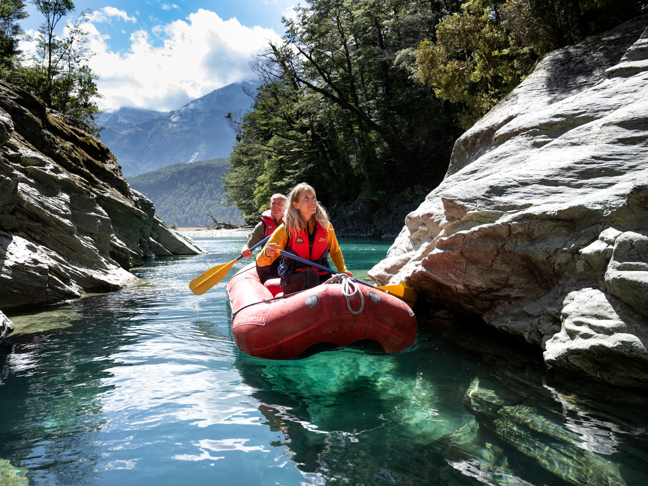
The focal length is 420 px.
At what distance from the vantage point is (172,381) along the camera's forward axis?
12.2 ft

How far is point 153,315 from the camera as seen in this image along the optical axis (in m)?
6.14

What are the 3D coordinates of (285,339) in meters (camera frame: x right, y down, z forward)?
(-0.33, 0.82, 3.56)

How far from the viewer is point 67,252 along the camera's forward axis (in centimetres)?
728

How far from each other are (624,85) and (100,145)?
1386cm

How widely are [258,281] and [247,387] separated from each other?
6.66ft

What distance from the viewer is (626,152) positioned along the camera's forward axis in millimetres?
3776

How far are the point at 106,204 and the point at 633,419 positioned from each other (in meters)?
11.2

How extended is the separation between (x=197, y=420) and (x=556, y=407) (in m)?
2.59

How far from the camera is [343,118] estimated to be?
1030 inches

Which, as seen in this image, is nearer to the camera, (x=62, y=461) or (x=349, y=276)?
(x=62, y=461)

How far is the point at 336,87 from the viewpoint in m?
24.4

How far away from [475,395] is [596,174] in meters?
2.31

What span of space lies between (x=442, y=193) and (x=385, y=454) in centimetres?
322

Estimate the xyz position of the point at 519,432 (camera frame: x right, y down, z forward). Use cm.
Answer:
(126, 123, 270)

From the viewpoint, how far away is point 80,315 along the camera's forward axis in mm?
5848

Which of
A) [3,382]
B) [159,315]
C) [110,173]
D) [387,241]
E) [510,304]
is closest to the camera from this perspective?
[3,382]

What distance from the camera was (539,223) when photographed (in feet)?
12.8

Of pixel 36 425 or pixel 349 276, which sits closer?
pixel 36 425

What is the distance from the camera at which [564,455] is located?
7.96 ft

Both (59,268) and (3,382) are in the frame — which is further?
(59,268)

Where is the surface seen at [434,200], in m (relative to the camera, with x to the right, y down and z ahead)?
(1.54, -0.59, 5.83)

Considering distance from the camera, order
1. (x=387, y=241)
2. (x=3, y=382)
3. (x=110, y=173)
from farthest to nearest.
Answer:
(x=387, y=241)
(x=110, y=173)
(x=3, y=382)
